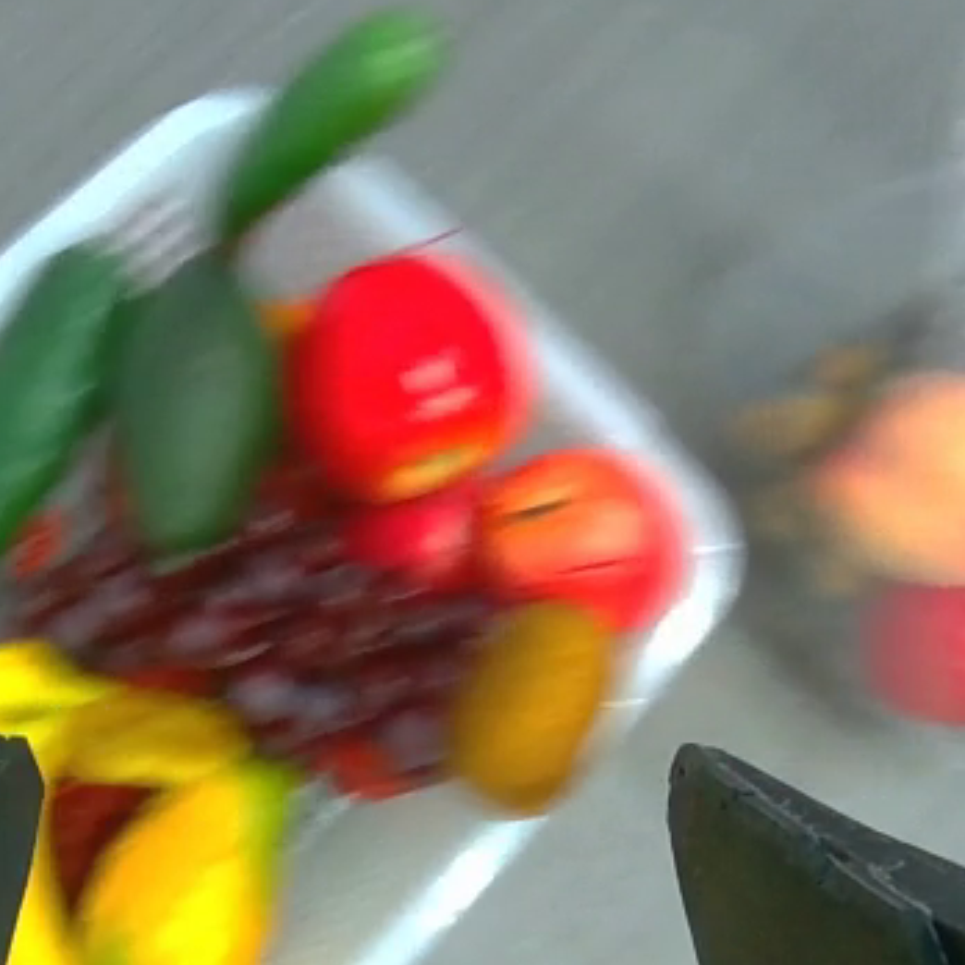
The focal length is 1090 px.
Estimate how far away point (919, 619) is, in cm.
41.3
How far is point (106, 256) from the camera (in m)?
0.37
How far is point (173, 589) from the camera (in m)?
0.36
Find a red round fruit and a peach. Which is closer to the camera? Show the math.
Red round fruit: at (411, 370), depth ~ 33.5 cm
Peach: at (941, 494), depth ~ 38.0 cm
Compare the depths: 33.5 < 38.0
Closer to the camera: red round fruit
